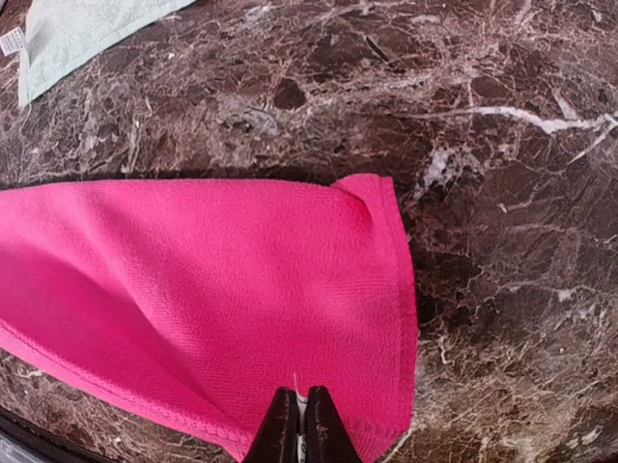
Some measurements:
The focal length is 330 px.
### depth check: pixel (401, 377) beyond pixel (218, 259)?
nope

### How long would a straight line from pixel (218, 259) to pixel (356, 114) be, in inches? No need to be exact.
approx. 4 inches

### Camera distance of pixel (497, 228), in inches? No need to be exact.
approx. 5 inches

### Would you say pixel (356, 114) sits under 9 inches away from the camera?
yep

